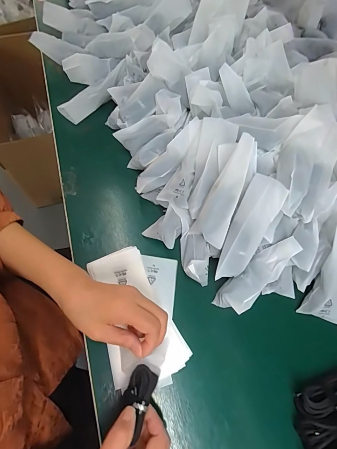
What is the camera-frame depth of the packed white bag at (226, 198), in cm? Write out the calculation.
Opposite edges: (254, 140), (204, 239)
Actual size parallel to the image plane ≈ 15.2 cm
Size in the image = √((254 - 204)² + (239 - 140)²) = 111 px
Focal length ≈ 280 px
Distance = focal length × actual size / size in the image = 280 × 15.2 / 111 = 38.3 cm
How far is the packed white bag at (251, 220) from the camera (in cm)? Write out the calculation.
Opposite edges: (269, 176), (217, 279)
Actual size parallel to the image plane ≈ 15.9 cm
Size in the image = √((269 - 217)² + (279 - 176)²) = 115 px
Distance = focal length × actual size / size in the image = 280 × 15.9 / 115 = 38.7 cm
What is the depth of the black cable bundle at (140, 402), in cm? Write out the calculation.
Opposite edges: (154, 371), (129, 446)
Actual size parallel to the image plane ≈ 8.7 cm
Size in the image = √((154 - 129)² + (446 - 371)²) = 79 px
Distance = focal length × actual size / size in the image = 280 × 8.7 / 79 = 30.8 cm
